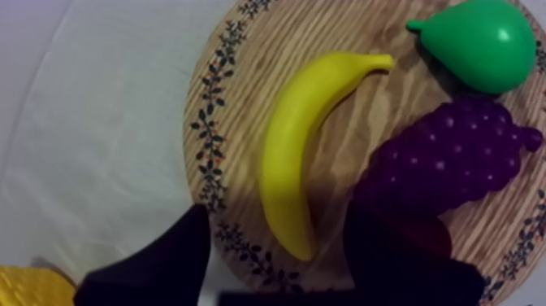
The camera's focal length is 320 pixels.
What is the direct line distance between the banana near [297, 155] and the grapes near [447, 163]? A rough figure will do.
97 millimeters

Measure the straight-line distance from point [114, 137] to point [300, 109]. A rough figure will do.
192 millimeters

In this picture, how far from the camera is the banana near [297, 155]? A rough figure will do.
209 millimeters

Does point [287, 125] sit beyond the 300 millimeters mark from the camera? Return a boolean.
false

Looking at this photo, what's the depth of the grapes near [447, 163]? A rough figure will do.
166 millimeters

Given point [283, 137] and point [114, 137], return the one closer to the camera.
point [283, 137]

